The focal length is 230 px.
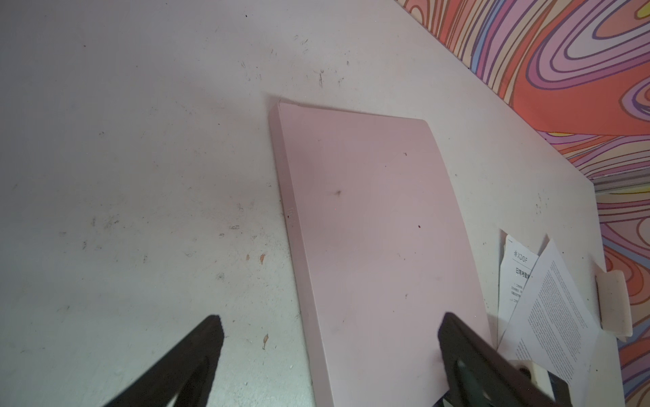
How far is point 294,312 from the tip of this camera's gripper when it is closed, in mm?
122

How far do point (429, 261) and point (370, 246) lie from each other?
0.270ft

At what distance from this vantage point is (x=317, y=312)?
19.4 cm

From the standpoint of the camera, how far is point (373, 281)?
220 mm

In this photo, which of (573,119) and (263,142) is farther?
(573,119)

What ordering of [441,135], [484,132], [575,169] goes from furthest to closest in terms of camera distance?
[575,169]
[484,132]
[441,135]

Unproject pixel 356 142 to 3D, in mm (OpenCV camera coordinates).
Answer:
(33, -60, 255)

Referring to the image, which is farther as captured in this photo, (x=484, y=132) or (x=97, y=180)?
(x=484, y=132)

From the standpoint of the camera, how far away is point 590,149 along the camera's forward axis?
22.43 inches

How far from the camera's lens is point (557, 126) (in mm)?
538

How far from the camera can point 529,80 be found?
461 mm

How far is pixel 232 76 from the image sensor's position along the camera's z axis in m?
0.219

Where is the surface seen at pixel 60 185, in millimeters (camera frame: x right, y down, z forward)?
(-180, -9, 153)

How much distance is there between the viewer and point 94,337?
0.482 feet

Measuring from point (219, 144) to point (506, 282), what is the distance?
44.2 cm

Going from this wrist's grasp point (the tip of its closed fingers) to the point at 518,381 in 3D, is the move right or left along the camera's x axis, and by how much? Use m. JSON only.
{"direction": "right", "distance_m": 0.053}

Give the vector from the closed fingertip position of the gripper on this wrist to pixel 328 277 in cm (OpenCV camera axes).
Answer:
(0.2, 1.4, 10.9)

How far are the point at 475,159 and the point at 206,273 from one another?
417mm

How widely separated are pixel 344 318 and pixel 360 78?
0.264 m

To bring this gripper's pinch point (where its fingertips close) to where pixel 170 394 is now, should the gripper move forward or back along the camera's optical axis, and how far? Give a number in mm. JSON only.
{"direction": "back", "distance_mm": 29}

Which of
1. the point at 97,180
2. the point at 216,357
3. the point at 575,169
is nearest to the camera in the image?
the point at 216,357

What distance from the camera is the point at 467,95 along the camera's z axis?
0.409 meters

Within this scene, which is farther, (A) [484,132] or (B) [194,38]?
(A) [484,132]

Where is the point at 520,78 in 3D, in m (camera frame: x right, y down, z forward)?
(0.394, -0.230, 0.462)

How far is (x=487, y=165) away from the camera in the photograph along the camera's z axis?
0.396m

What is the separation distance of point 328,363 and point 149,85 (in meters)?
0.261

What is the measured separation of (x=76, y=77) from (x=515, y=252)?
572 millimetres
